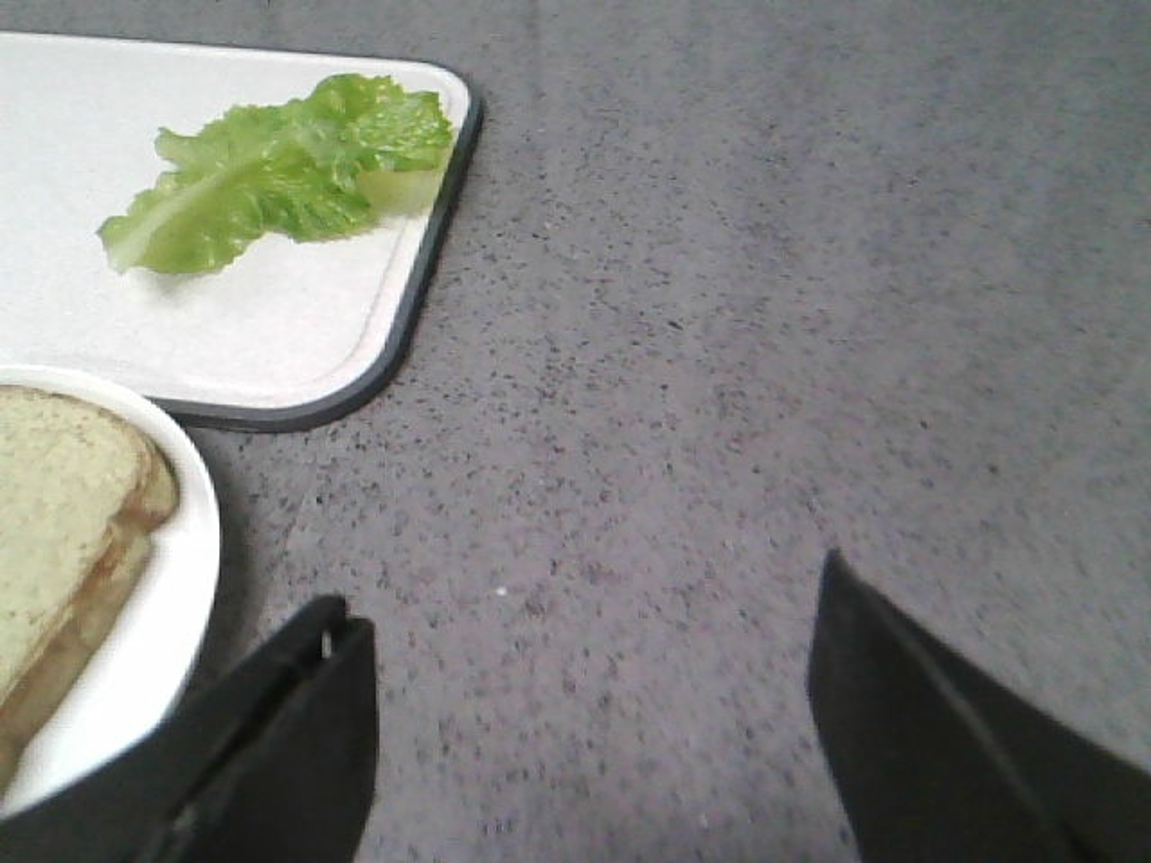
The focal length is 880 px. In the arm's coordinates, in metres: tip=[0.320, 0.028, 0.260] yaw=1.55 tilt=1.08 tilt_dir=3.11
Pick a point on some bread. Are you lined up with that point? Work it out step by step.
Bread: pixel (85, 484)
Going straight down, the gripper lands: below the picture
Offset right in the picture ≈ -0.154 m
Offset up in the picture ≈ 0.115 m
Picture right, in the arm's axes = (cos(yaw), sin(yaw)) = (cos(1.55), sin(1.55)) = (0.021, 1.000)
Picture up, in the arm's axes = (-sin(yaw), cos(yaw)) = (-1.000, 0.021)
Move = offset right × picture right + offset up × picture up = -0.154 × (0.021, 1.000) + 0.115 × (-1.000, 0.021) = (-0.118, -0.152) m
Target = tip + move = (0.320, 0.028) + (-0.118, -0.152) = (0.202, -0.124) m
Distance to move = √((-0.118)² + (-0.152)²) = 0.192 m
Lined up (within 0.02 m)? 0.192 ≥ 0.02, so no
